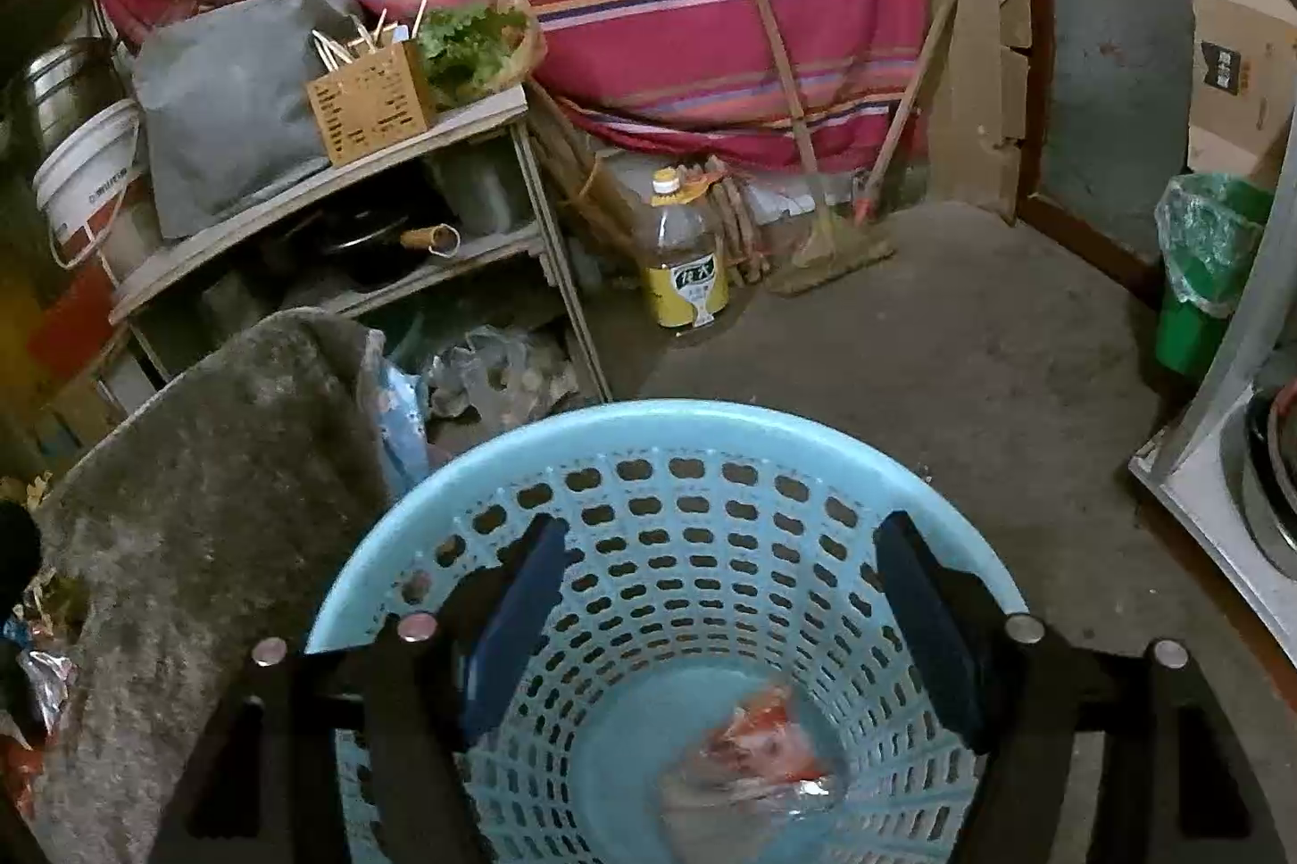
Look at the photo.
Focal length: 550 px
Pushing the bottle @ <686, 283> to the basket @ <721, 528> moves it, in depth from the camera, closer
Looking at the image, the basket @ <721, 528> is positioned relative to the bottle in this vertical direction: down.
